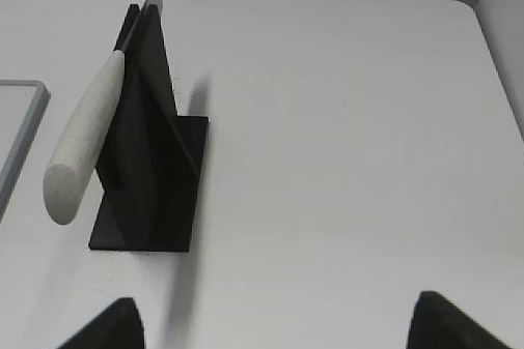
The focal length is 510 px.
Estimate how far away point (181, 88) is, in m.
0.524
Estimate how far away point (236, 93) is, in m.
0.522
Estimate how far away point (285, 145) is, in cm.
48.2
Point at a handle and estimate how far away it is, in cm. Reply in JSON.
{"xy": [73, 161], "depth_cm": 26.4}
